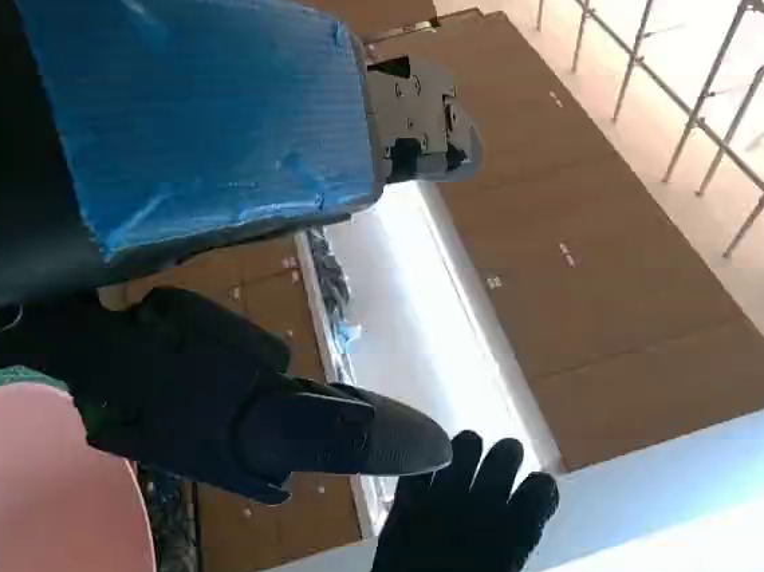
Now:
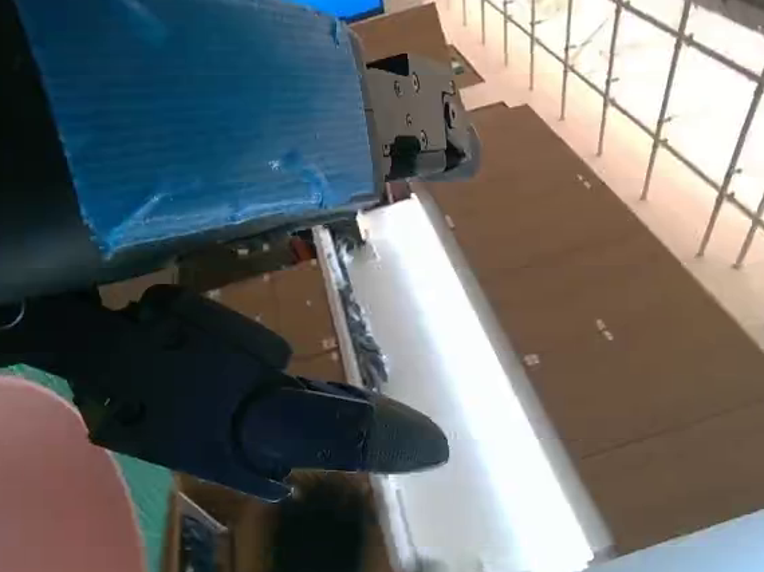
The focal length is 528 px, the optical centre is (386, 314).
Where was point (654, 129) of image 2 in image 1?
[632, 45]
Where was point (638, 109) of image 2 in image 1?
[617, 23]
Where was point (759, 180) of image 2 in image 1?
[730, 105]
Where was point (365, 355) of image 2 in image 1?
[326, 275]
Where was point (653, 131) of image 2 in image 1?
[630, 48]
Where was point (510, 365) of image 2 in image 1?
[472, 287]
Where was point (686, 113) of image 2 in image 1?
[667, 29]
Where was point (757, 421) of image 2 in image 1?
[704, 345]
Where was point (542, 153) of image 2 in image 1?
[515, 66]
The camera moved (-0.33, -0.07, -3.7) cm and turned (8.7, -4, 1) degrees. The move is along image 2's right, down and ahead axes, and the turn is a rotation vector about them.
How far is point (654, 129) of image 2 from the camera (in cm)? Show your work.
Same point in image 1: (632, 45)
Lens distortion: small
Corrected for the turn = (632, 45) rotated by (-8.7, 4, -1) degrees = (657, 128)
Shift in x = 657 - 654 = 3 px, too small to triangulate
Depth by eye ≈ 312.8 cm
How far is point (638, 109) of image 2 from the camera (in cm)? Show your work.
Same point in image 1: (617, 23)
Lens distortion: small
Corrected for the turn = (617, 23) rotated by (-8.7, 4, -1) degrees = (640, 109)
Shift in x = 640 - 638 = 2 px, too small to triangulate
Depth by eye ≈ 325.2 cm
